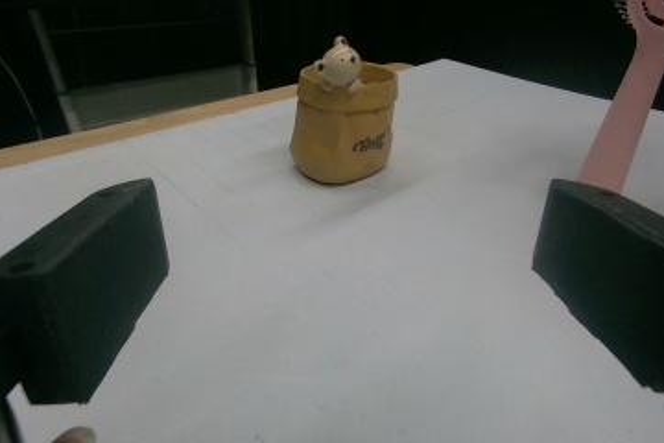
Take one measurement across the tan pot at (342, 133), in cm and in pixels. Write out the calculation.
Real size ~ 7.5 cm
Edges: (296, 117), (391, 128)
Size in the image = sqrt((391 - 296)**2 + (128 - 117)**2) = 96 px
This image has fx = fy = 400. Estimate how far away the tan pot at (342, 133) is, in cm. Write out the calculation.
Depth = focal length * real size / size in the image = 400 * 7.5 / 96 = 31.2 cm
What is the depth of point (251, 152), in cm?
36.9
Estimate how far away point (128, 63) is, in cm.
156.8
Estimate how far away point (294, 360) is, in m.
0.19
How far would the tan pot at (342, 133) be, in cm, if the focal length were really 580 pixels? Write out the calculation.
Depth = focal length * real size / size in the image = 580 * 7.5 / 96 = 45.3 cm
